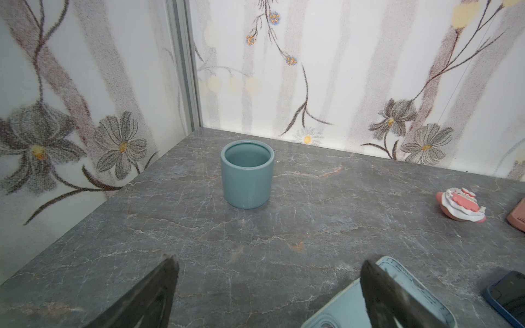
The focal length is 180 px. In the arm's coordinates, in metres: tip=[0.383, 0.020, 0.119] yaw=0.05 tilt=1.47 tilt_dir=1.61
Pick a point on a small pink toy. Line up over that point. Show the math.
Small pink toy: pixel (458, 202)
Where the gripper would land: below the image
Gap right in the image ≈ 0.295 m
Gap up in the image ≈ 0.144 m
Image right, in the arm's axes = (cos(yaw), sin(yaw)) = (cos(0.05), sin(0.05)) = (0.999, 0.050)
Image up, in the arm's axes = (-sin(yaw), cos(yaw)) = (-0.050, 0.999)
Move = gap right × image right + gap up × image up = 0.295 × (0.999, 0.050) + 0.144 × (-0.050, 0.999) = (0.288, 0.159) m
New position = tip + move = (0.383, 0.020) + (0.288, 0.159) = (0.671, 0.179) m
Distance to move = √(0.288² + 0.159²) = 0.329 m
Lined up to begin with (within 0.02 m)? 0.329 ≥ 0.02, so no
